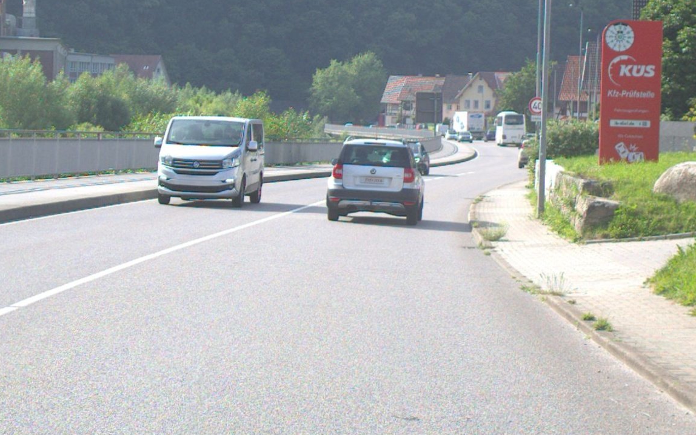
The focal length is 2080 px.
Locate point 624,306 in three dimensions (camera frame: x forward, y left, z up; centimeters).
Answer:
(1863, -246, -78)

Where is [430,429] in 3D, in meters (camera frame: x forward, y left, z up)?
(10.79, -0.43, -1.09)

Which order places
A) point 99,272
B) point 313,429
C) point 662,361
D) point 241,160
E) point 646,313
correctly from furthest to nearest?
1. point 241,160
2. point 99,272
3. point 646,313
4. point 662,361
5. point 313,429

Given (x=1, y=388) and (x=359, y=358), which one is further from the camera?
(x=359, y=358)

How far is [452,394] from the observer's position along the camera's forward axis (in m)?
12.4

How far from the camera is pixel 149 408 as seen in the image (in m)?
11.2

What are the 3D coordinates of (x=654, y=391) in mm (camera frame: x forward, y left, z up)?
(12982, -1895, -1066)

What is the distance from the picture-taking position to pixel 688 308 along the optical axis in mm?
18570

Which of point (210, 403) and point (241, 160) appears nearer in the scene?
point (210, 403)

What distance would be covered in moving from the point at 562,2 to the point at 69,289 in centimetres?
2466

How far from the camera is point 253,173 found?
45222mm

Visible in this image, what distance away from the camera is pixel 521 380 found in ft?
43.4

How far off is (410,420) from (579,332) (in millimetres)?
5973

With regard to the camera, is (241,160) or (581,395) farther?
(241,160)

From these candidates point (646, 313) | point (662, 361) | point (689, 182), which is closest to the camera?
point (662, 361)

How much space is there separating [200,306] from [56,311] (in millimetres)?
1515

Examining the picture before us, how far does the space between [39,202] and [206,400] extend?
24.5 meters

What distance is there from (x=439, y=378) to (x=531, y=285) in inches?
356

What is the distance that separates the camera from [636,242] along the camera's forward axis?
29650 mm

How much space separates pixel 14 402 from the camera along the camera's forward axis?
1120cm

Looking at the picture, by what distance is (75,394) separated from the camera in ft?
38.1

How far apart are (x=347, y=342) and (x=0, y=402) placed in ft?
14.7

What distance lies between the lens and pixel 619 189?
109 ft
